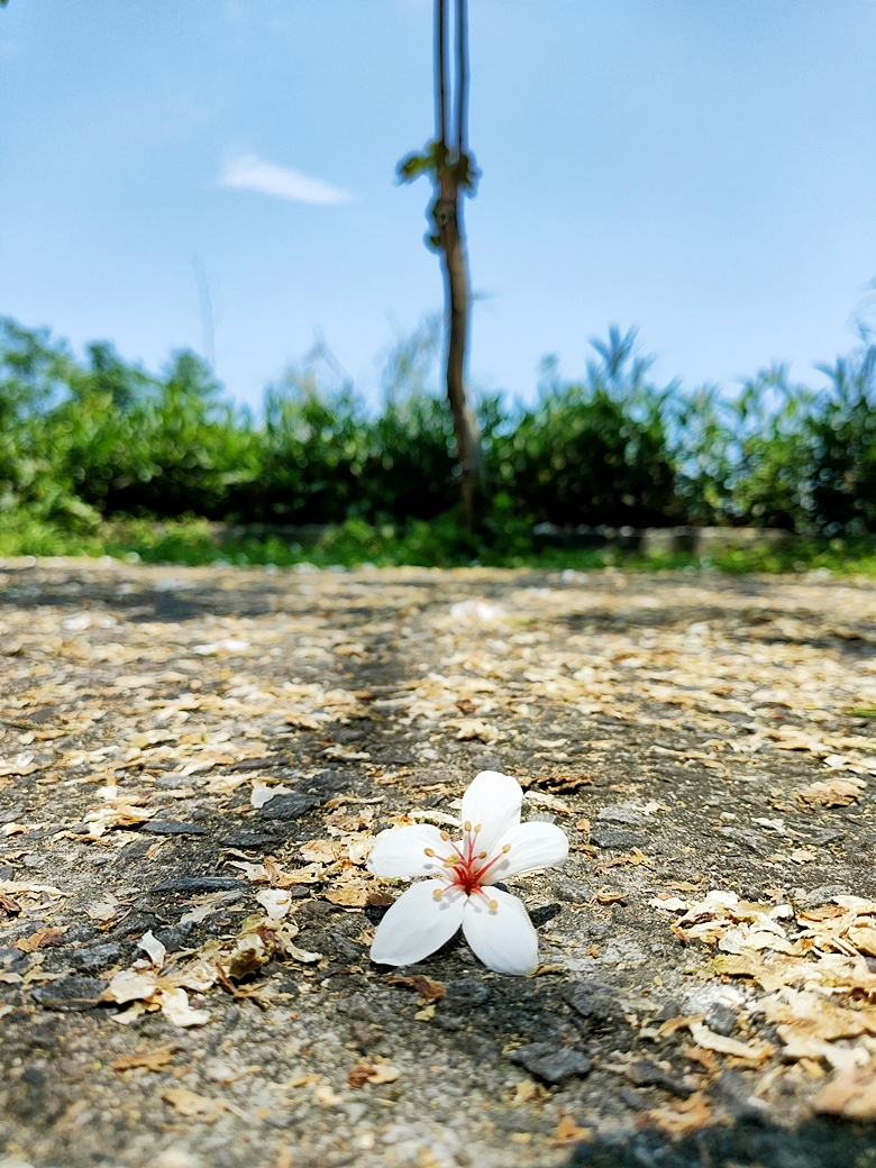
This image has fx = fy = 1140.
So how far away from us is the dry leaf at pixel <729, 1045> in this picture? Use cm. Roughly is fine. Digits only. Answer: 21
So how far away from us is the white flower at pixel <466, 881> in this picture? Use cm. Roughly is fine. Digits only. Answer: 25
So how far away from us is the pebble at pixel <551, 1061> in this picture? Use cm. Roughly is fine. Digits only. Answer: 21
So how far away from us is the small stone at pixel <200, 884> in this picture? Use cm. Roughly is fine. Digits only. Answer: 27
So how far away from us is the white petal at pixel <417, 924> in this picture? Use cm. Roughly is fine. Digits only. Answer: 24
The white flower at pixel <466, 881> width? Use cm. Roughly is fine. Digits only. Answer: 5
